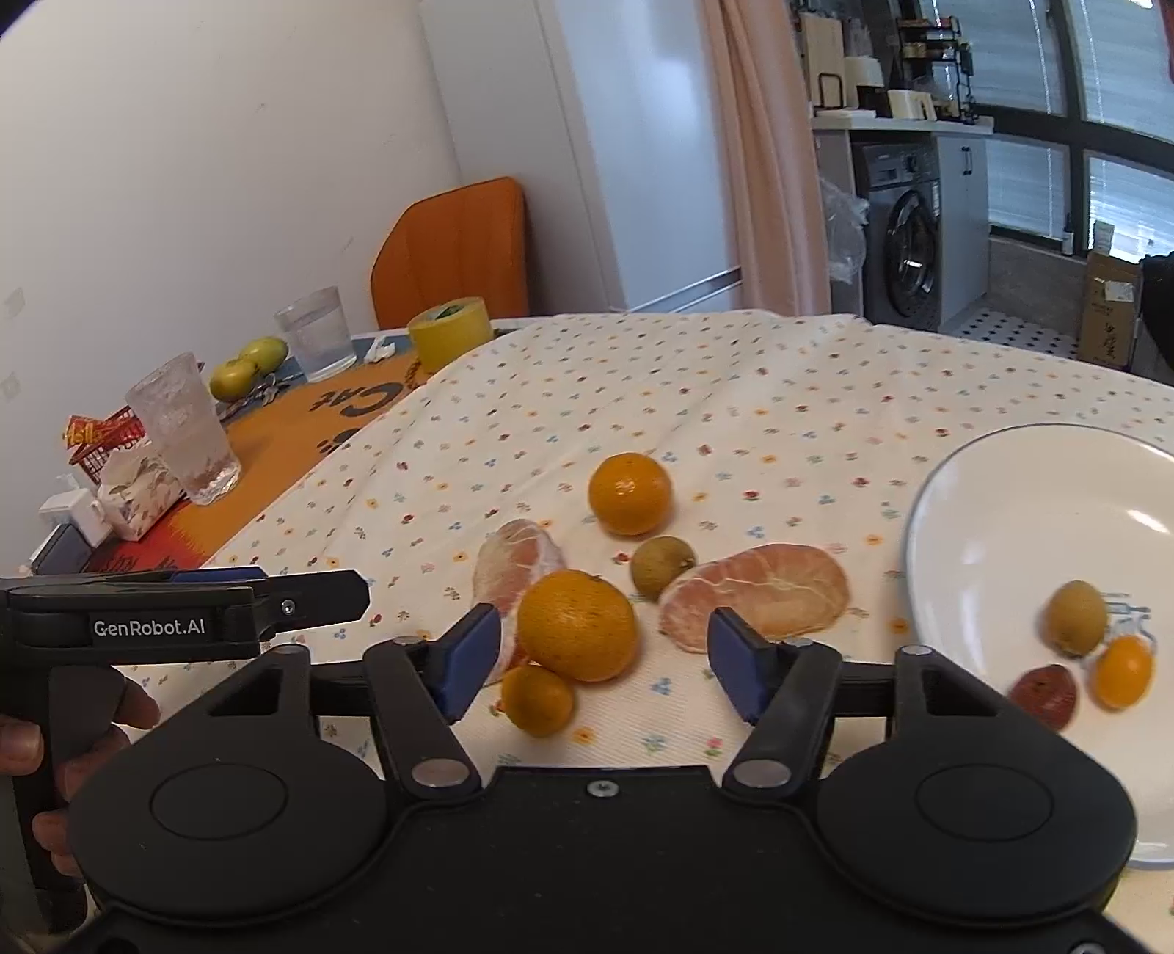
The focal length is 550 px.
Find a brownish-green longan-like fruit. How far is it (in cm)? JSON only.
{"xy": [661, 566], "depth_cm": 21.0}
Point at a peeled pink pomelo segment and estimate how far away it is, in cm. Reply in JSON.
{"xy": [514, 562], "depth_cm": 23.0}
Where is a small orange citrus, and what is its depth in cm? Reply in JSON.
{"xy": [538, 699], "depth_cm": 17.5}
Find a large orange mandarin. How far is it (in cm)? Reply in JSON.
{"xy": [577, 626], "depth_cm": 18.1}
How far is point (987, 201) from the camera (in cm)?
176.1
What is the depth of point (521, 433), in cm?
35.9
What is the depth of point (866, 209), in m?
1.20
